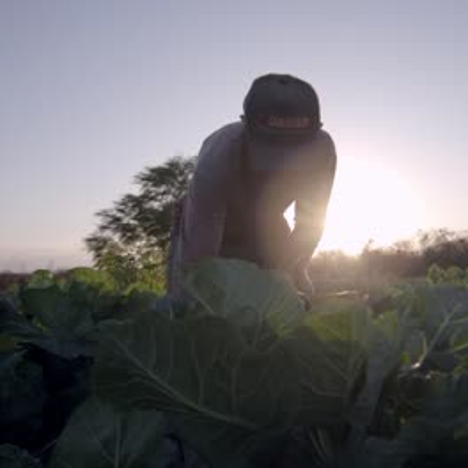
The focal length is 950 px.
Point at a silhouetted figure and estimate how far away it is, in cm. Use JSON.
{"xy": [259, 185], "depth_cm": 276.2}
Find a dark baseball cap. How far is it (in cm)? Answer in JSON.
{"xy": [282, 123], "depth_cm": 254.0}
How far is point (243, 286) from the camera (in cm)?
114.1
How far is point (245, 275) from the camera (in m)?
1.143
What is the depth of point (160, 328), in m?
1.078
